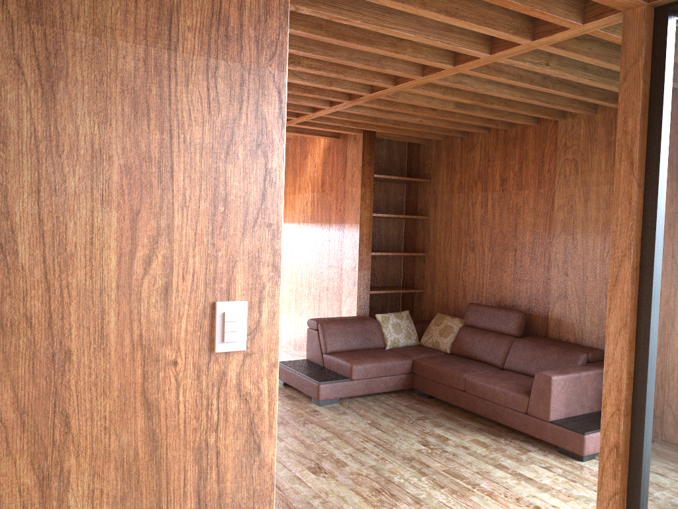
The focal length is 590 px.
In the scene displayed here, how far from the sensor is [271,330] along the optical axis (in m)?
1.53

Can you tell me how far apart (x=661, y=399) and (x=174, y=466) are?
1.92m

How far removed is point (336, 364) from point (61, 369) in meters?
3.69

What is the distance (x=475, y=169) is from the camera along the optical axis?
5485 millimetres

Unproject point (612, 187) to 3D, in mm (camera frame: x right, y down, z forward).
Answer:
(1925, -510, 4278)

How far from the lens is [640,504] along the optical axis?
240cm

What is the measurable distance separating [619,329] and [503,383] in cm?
187

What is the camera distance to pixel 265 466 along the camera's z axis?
1539 millimetres

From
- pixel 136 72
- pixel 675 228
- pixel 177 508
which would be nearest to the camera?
pixel 136 72

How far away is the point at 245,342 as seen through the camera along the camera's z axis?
58.4 inches

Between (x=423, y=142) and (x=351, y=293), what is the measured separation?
1720mm

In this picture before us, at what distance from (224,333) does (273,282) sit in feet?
0.59

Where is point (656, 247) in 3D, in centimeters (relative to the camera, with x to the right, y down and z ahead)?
(123, -4, 235)

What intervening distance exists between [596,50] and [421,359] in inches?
109

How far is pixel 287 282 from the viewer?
6.99 meters

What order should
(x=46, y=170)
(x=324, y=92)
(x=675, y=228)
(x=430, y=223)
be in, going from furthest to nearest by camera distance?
1. (x=430, y=223)
2. (x=324, y=92)
3. (x=675, y=228)
4. (x=46, y=170)

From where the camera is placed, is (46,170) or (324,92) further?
(324,92)

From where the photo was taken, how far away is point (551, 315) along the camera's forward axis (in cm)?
473

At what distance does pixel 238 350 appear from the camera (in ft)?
4.84

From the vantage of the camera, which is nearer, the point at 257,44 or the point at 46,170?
the point at 46,170

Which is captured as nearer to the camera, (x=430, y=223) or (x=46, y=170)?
(x=46, y=170)

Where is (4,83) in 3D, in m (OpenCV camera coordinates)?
(-0.70, -0.35, 1.19)

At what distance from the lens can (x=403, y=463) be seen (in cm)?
347
